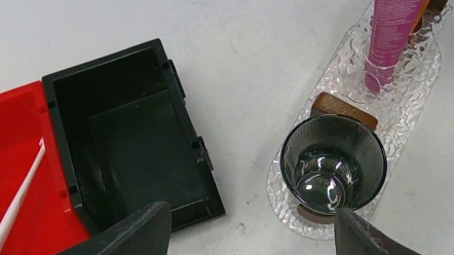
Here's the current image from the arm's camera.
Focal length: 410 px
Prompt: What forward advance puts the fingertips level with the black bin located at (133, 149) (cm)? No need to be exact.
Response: About 21 cm.

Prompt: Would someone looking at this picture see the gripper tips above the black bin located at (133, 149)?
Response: No.

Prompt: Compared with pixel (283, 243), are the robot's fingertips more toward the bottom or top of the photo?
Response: The robot's fingertips are closer to the top edge than pixel (283, 243).

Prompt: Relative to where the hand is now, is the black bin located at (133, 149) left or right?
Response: That's left.

